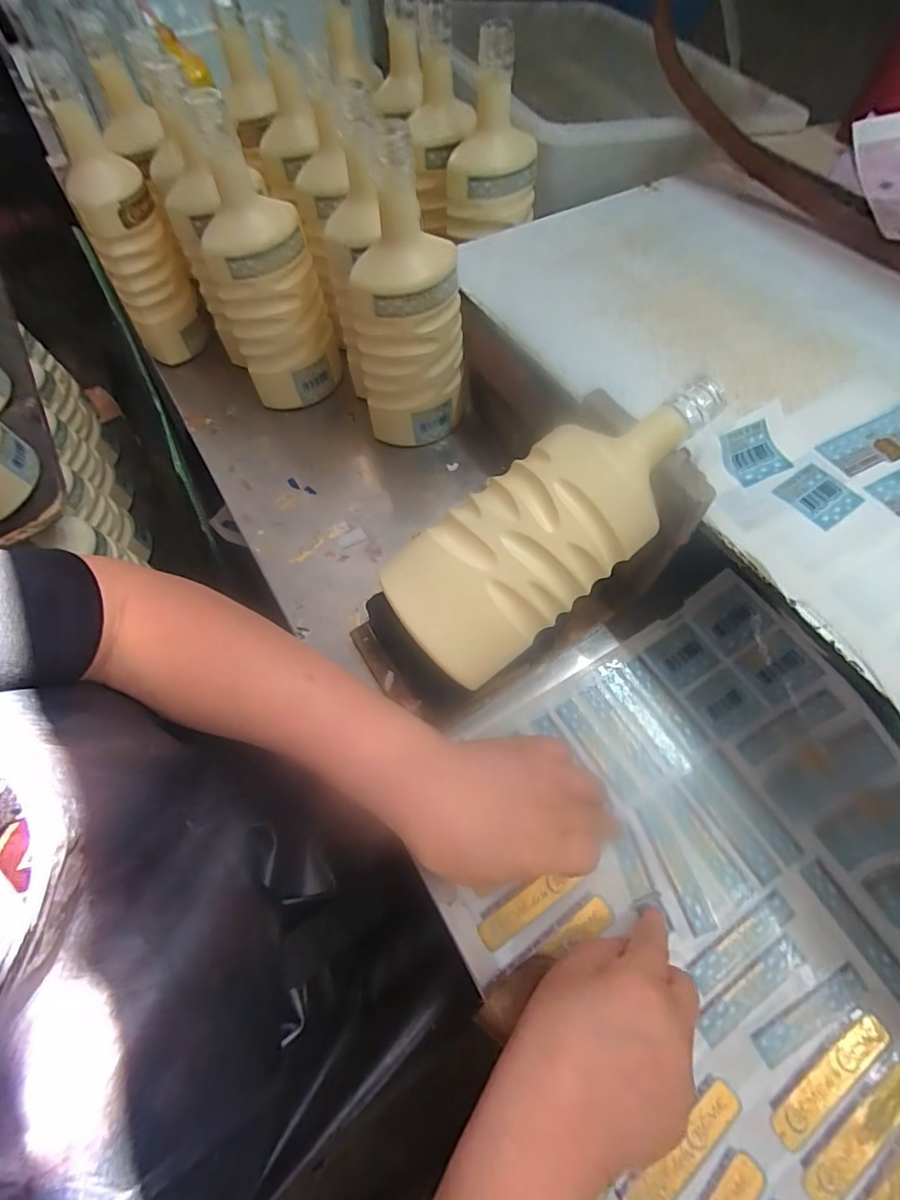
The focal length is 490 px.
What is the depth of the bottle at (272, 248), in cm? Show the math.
Edge pixels: (204, 88), (304, 408)
True span ≈ 32.8 cm
Apparent span = √((304 - 204)² + (408 - 88)²) = 335 px
Depth = focal length · true span / apparent span = 490 · 32.8 / 335 = 48.0 cm
